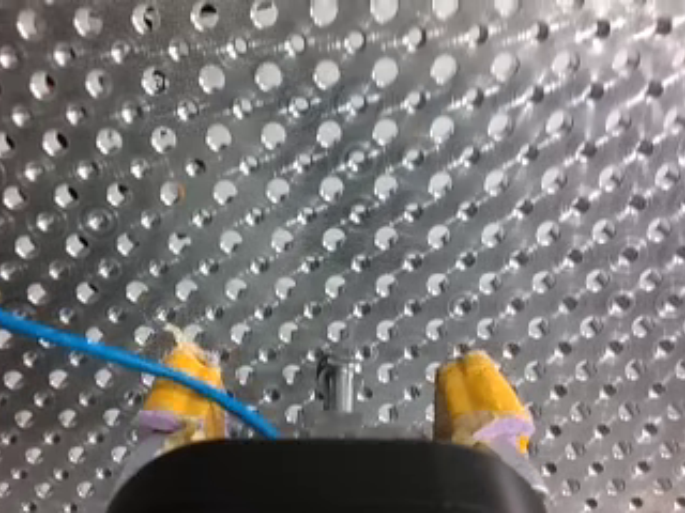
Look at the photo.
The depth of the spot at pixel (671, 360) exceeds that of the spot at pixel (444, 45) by 0.044 metres.
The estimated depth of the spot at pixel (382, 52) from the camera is 0.224 metres.
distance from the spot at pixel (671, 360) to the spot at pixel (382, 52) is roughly 0.170 metres
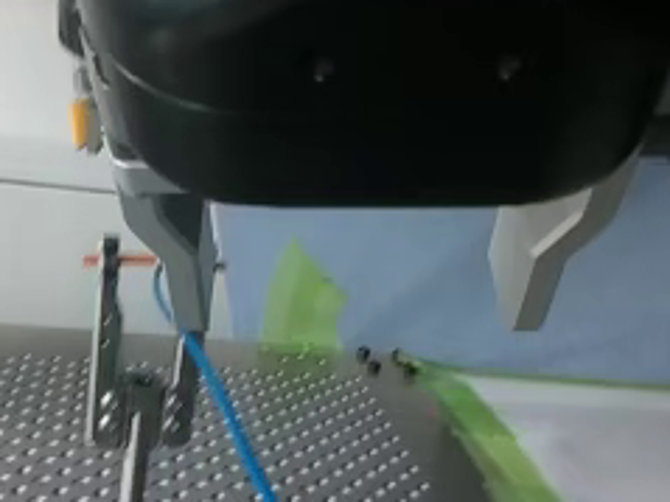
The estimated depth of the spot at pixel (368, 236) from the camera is 1.005 metres.
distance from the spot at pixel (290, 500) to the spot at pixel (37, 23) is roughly 1.023 metres
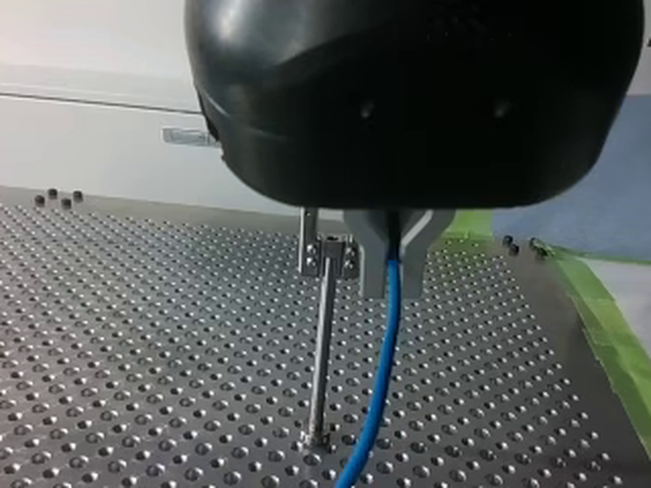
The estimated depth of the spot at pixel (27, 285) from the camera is 0.508 metres.
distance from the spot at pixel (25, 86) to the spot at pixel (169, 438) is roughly 1.042 metres
